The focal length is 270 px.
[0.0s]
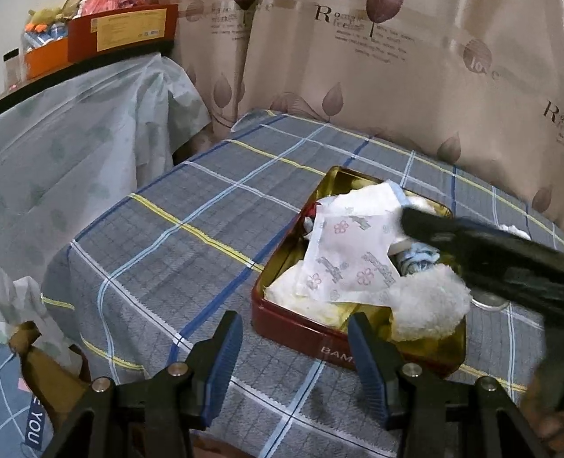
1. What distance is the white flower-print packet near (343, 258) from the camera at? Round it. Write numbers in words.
Twenty-two centimetres
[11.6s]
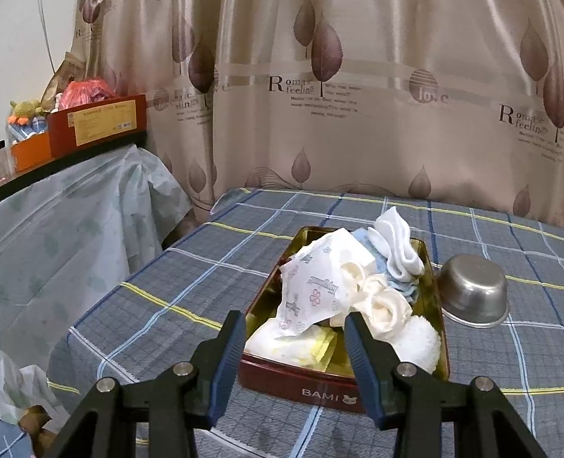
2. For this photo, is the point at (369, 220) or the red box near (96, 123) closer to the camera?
The point at (369, 220)
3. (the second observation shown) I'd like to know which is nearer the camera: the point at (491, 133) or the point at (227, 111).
The point at (491, 133)
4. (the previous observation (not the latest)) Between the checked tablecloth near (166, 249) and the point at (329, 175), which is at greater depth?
The point at (329, 175)
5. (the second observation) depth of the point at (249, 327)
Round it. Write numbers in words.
Twenty-three centimetres
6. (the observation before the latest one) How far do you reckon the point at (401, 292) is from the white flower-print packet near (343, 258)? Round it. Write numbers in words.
Six centimetres
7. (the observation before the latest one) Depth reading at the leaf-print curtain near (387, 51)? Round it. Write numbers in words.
Forty-three centimetres
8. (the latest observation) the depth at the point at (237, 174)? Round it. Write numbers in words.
Sixty-nine centimetres
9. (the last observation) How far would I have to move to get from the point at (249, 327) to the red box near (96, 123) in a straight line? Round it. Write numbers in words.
Seventy-five centimetres
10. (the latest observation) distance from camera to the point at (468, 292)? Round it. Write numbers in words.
Twenty-five centimetres
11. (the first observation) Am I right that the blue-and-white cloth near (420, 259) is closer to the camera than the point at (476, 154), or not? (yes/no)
Yes
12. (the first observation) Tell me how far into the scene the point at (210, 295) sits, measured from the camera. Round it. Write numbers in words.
Twenty-three centimetres
